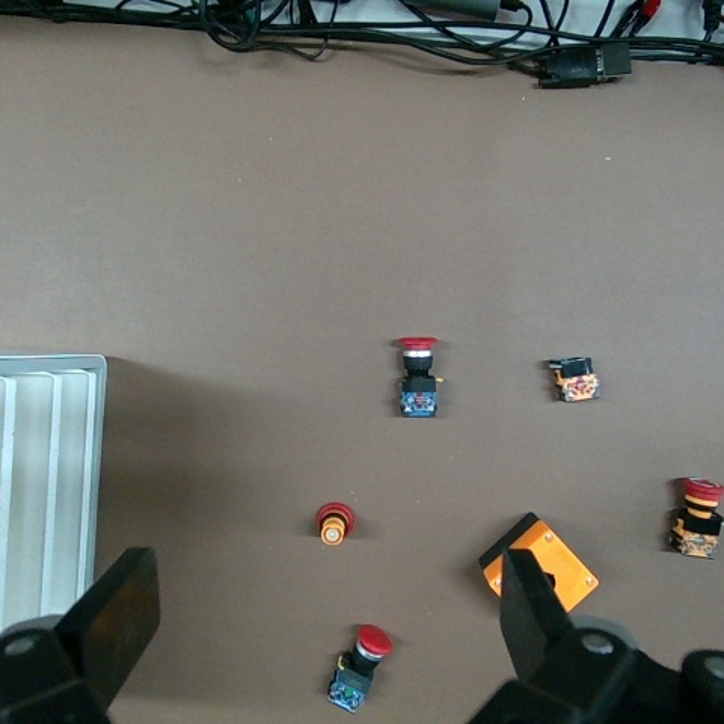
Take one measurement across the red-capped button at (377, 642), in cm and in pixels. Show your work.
Physical span ≈ 3.6 cm
Edge pixels: (359, 631), (390, 650)
Span in the image = √((390 - 359)² + (650 - 631)²) = 36 px
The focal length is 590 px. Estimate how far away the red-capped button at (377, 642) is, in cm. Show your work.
Depth = focal length × physical span / span in the image = 590 × 3.6 / 36 = 59.0 cm
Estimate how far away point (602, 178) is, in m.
0.590
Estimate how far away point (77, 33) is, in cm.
57.9
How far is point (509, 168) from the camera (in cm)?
58.9
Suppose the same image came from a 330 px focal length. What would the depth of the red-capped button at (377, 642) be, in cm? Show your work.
Depth = focal length × physical span / span in the image = 330 × 3.6 / 36 = 33.0 cm
